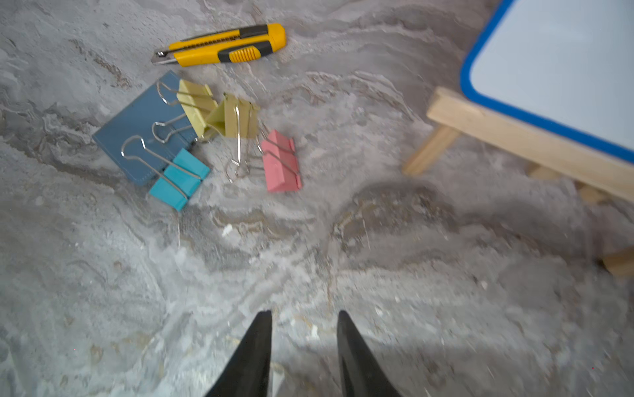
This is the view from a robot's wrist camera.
the pink clip up/down from approach axis (gripper frame) (cm; positive means up): 3.3
remaining stroke from the fingertips to the whiteboard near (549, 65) (cm): 8.2
the whiteboard left-right relation to gripper: right
lateral correction for the pink clip: left
gripper-frame vertical shift to the whiteboard (cm; positive means up): 9.3
fingertip advance needed to reach the pink clip (cm): 14.4
